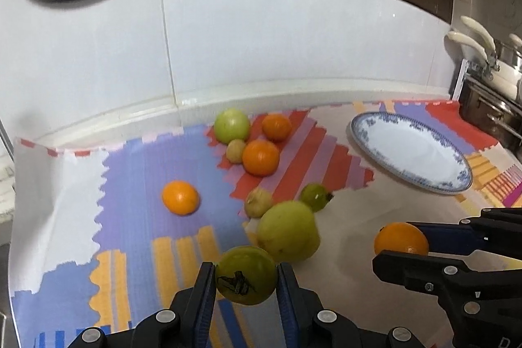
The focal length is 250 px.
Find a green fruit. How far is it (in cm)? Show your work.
Position in the image: (245, 271)
Edge pixels: (215, 275), (276, 275)
Size in the image = 276 − 215 = 61 px
Physical size ≈ 2.8 cm
Distance from the camera = focal length × physical size ÷ size in the image = 250 × 2.8 ÷ 61 = 11.5 cm
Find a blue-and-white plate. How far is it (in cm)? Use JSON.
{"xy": [413, 151], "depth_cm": 32.1}
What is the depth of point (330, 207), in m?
0.246
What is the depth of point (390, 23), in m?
0.323
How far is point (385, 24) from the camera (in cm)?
32.3
